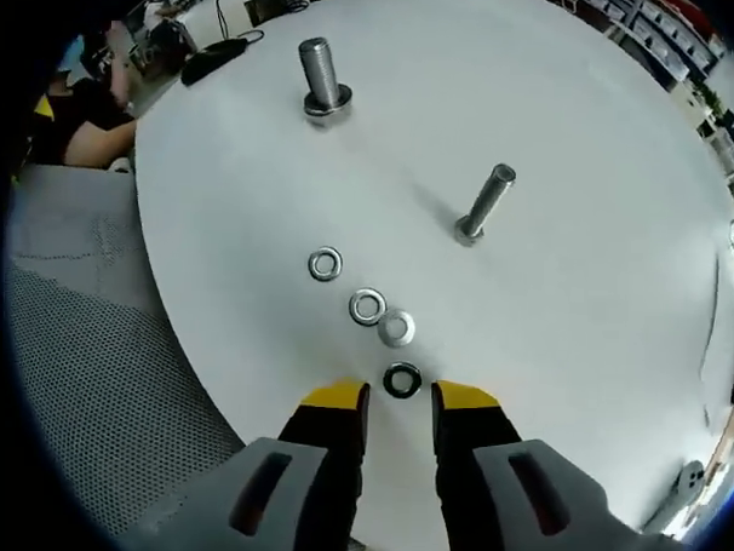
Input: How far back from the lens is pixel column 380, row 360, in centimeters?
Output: The depth is 13.0 centimeters.
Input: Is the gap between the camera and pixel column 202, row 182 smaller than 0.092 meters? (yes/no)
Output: No
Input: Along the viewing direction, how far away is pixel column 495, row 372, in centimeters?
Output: Depth: 12.1 centimeters.
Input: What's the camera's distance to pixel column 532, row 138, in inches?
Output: It's roughly 5.8 inches from the lens.
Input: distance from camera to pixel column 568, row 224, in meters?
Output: Close to 0.132 meters.
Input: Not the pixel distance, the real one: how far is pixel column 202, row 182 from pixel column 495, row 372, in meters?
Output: I'd say 0.253 meters.
